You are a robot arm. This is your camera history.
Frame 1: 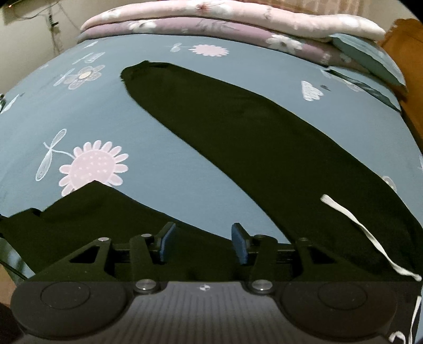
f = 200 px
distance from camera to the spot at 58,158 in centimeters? 30.8
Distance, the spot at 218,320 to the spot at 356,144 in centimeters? 48.1
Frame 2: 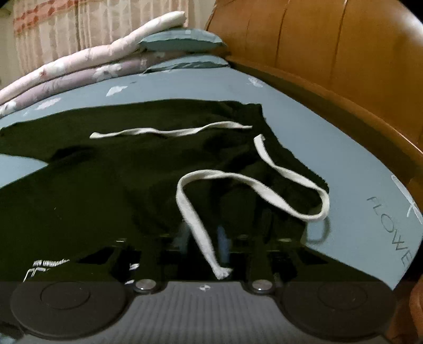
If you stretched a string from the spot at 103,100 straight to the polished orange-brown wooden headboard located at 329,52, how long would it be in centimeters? 62.9
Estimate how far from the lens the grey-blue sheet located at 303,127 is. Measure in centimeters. 33.9
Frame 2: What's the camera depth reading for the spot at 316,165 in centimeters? 24.3
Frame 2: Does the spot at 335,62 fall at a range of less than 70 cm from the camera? Yes.
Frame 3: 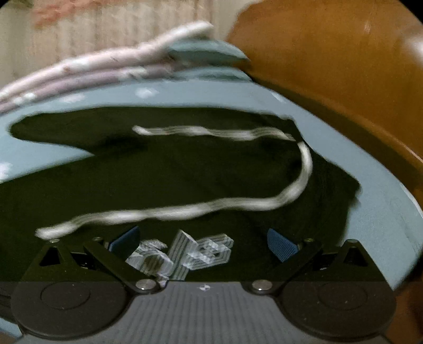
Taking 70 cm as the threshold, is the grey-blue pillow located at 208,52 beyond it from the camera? Yes.
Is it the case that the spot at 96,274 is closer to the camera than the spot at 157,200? Yes.
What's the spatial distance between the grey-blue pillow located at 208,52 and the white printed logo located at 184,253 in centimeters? 101.4
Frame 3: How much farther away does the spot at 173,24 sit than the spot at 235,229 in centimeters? 161.0
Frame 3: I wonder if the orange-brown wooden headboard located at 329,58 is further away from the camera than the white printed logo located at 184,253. Yes.
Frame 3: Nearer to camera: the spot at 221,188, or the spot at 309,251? spot at 309,251
